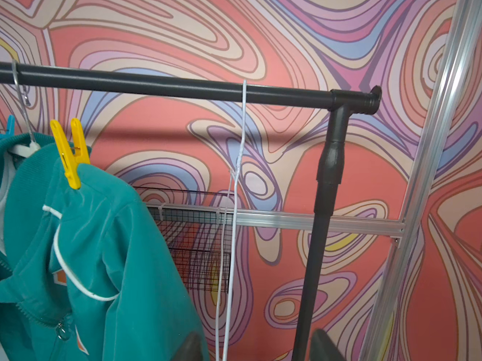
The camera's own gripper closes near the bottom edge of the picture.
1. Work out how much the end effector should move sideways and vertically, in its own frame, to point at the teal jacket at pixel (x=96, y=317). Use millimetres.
It's 152 millimetres to the left and 107 millimetres down.
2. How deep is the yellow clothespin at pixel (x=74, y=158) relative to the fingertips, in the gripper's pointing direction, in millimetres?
Approx. 155 millimetres.
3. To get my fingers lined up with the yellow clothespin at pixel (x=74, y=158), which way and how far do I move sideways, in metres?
Around 0.166 metres to the left.
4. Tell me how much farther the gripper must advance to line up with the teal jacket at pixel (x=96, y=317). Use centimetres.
10.2 centimetres from the fingertips.
